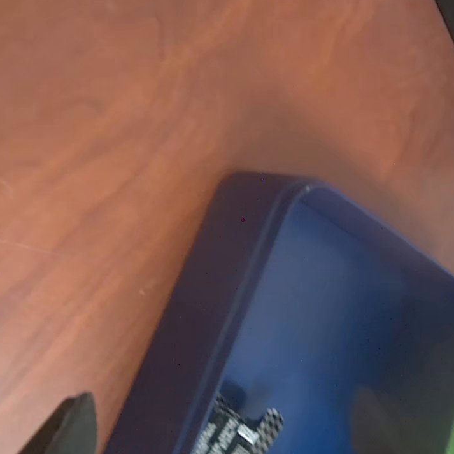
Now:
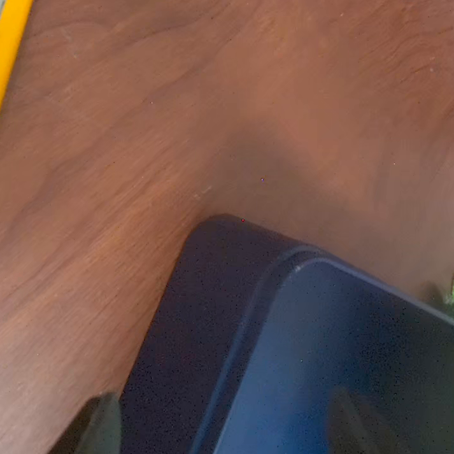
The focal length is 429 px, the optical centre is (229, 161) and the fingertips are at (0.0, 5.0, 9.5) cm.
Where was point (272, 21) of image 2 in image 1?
[198, 124]
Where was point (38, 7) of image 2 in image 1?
out of view
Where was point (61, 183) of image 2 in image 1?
[11, 307]
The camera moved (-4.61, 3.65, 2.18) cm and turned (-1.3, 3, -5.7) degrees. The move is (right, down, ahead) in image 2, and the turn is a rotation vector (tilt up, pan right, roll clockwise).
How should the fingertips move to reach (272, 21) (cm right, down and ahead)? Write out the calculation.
In image 1: (198, 124)
Lens distortion: small
Corrected for the turn = (198, 124) rotated by (1.3, -3, 5.7) degrees = (180, 110)
Parallax in x = 180 - 272 = -92 px
Pixels from centre = 180 - 229 = -49 px
Depth = (focal length × move right - pixels from centre × move ahead) / parallax = (429 × (-4.61) - (-49) × 2.18) / (-92) = (-1977.69 - (-106.82)) / (-92) = -1870.87 / (-92) = 20.3 cm
Right of the camera ≈ 2.0 cm
Down from the camera ≈ -6.2 cm
From the fingertips = (right, down, depth) - fingertips = (2.0, -6.2, 20.3) - (0.0, 5.0, 9.5) = (2.0, -11.2, 10.8) cm
Between the fingers? no
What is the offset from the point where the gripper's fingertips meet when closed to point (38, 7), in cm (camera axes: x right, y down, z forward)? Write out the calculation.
In image 1: out of view, so can't triangulate
Depth by eye ≈ 14.6 cm
Right of the camera ≈ -6.5 cm
Down from the camera ≈ -4.9 cm
From the fingertips = (right, down, depth) - fingertips = (-6.5, -4.9, 14.6) - (0.0, 5.0, 9.5) = (-6.5, -9.9, 5.1) cm
Between the fingers? no
